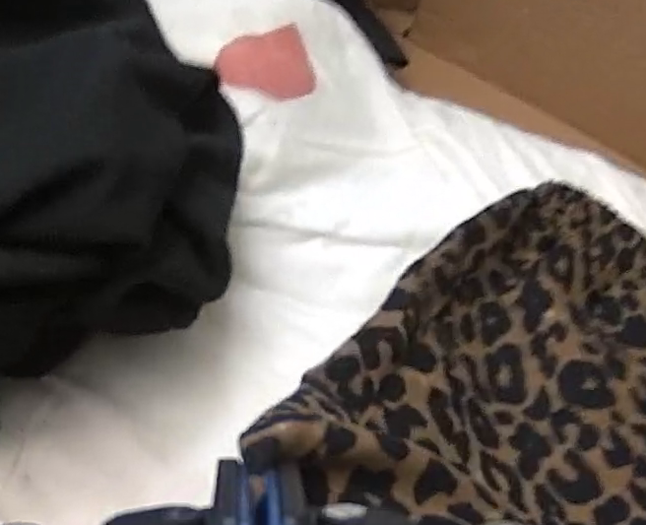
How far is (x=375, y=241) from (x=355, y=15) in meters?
0.25

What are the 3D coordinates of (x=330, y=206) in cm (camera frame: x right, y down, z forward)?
(0.4, -3.0, 38.9)

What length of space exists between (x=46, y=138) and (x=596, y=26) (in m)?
0.49

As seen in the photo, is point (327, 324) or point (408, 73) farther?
point (408, 73)

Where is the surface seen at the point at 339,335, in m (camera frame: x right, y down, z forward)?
(0.008, 0.033, 0.332)

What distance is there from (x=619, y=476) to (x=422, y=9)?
475mm

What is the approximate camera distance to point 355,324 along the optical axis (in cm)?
34.0

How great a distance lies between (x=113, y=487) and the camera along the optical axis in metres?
0.25

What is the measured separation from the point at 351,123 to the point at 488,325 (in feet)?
0.55

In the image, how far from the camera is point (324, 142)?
1.382ft

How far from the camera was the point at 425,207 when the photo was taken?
414 mm

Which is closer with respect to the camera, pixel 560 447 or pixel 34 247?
pixel 34 247

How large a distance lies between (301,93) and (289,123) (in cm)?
2.7

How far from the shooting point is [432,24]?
637mm

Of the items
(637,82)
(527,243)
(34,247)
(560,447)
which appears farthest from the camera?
(637,82)

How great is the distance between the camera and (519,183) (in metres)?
0.46

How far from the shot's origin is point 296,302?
1.120 feet

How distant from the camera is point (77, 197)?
22.4cm

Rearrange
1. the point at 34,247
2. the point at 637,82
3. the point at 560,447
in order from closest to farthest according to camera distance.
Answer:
1. the point at 34,247
2. the point at 560,447
3. the point at 637,82

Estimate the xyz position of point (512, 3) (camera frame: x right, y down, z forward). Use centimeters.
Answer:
(16.7, -22.4, 58.8)

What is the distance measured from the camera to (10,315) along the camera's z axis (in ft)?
0.70

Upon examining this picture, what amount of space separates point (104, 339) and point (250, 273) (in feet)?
0.27

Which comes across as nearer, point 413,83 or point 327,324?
point 327,324
